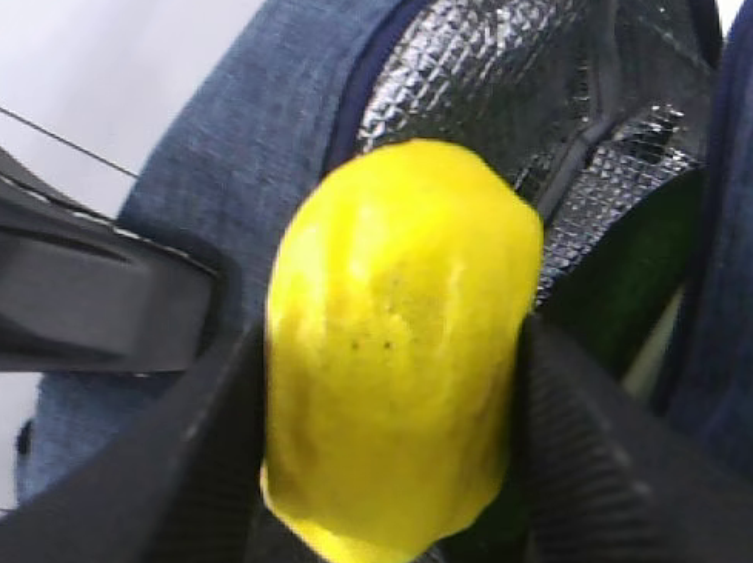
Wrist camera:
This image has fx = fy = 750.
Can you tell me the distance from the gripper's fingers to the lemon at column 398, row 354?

2.0 cm.

